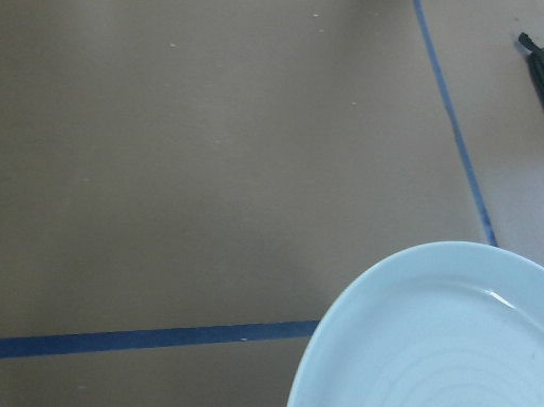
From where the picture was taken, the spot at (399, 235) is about 37.3 centimeters away.
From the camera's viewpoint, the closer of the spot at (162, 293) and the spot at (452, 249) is the spot at (452, 249).
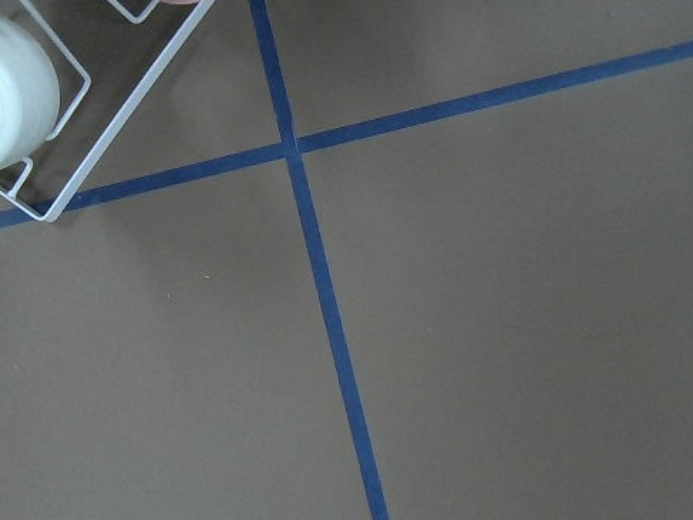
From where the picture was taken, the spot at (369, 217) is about 40.1 centimeters away.
